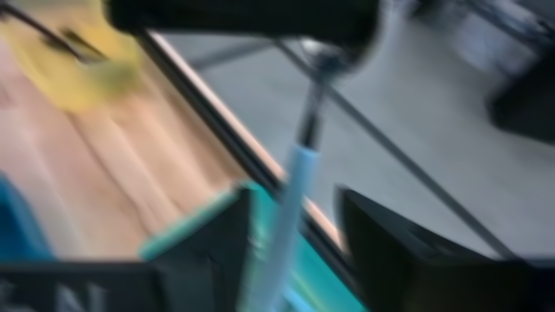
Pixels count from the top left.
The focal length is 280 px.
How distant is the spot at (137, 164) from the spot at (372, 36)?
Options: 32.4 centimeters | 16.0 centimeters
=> 32.4 centimeters
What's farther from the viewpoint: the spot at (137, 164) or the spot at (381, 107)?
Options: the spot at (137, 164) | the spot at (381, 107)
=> the spot at (381, 107)
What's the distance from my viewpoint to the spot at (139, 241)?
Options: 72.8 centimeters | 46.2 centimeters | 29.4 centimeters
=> 29.4 centimeters
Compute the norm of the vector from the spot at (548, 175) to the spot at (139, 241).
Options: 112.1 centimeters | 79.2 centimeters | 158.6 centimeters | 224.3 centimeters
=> 224.3 centimeters
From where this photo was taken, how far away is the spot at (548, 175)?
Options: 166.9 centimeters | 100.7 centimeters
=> 166.9 centimeters
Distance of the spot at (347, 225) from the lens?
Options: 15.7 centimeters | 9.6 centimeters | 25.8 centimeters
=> 9.6 centimeters
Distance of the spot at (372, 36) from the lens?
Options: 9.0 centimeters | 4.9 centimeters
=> 9.0 centimeters
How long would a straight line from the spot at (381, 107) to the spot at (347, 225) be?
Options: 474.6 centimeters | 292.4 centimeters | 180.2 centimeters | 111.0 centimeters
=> 180.2 centimeters
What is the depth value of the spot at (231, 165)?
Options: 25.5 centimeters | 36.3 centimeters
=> 36.3 centimeters
